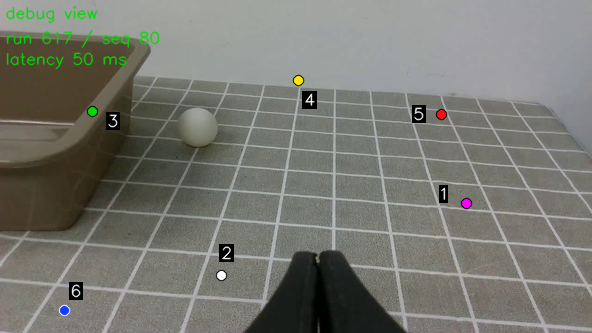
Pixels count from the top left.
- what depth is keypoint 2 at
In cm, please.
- 32.7 cm
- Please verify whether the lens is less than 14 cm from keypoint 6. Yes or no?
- no
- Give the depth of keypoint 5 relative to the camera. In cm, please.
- 57.5 cm
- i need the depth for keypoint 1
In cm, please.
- 42.0 cm
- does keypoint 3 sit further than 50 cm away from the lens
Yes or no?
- no
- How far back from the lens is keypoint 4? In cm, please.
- 61.9 cm
